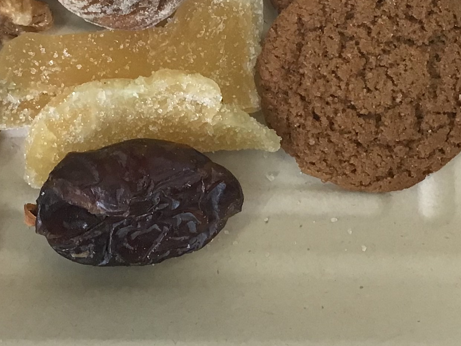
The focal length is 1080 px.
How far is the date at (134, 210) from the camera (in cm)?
24.6
